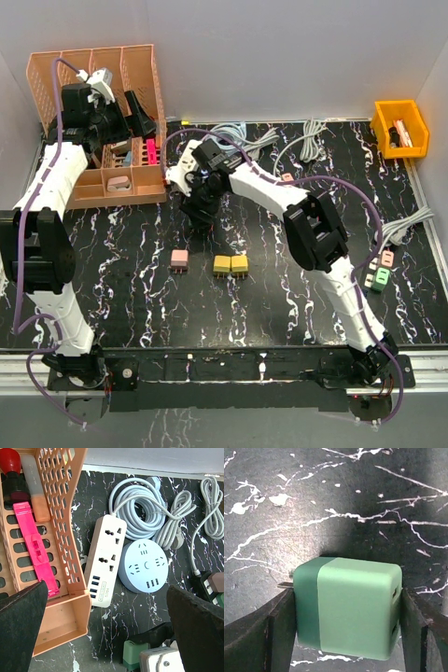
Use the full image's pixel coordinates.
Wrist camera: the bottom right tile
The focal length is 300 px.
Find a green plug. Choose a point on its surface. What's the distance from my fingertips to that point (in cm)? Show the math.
Where the fingertips would meet: at (348, 594), depth ≈ 14.9 cm
Green plug: at (347, 608), depth ≈ 13.0 cm
Ahead = object depth - fingertip depth = 13.0 - 14.9 = -1.9 cm
Right of the fingertips ≈ 0.1 cm
Down from the fingertips ≈ 0.4 cm
Distance = √(ahead² + right² + down²) = √((-1.9)² + 0.1² + 0.4²) = 1.9 cm
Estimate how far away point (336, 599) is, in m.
0.13
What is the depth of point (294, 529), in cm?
15.4
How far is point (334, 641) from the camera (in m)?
0.14
